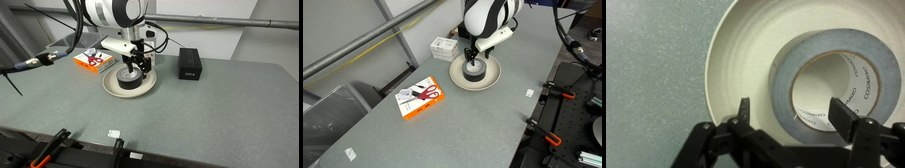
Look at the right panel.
The plate at column 730, row 69 appears at a camera distance of 20.3 centimetres.
Checking the point at column 697, row 67 against the tape roll at column 782, row 93, the one with less depth is the tape roll at column 782, row 93.
Of the point at column 872, row 135 and the point at column 678, row 81, the lower depth value goes to the point at column 872, row 135.
The point at column 609, row 77 lies at roughly 22.2 centimetres from the camera.
In this image, the depth of the point at column 698, row 90 is roughly 22.5 centimetres.
Looking through the camera, the point at column 698, row 154 is about 8.8 centimetres away.
The 3D distance between the tape roll at column 782, row 93 and the plate at column 730, row 69 comes to 7.7 centimetres.
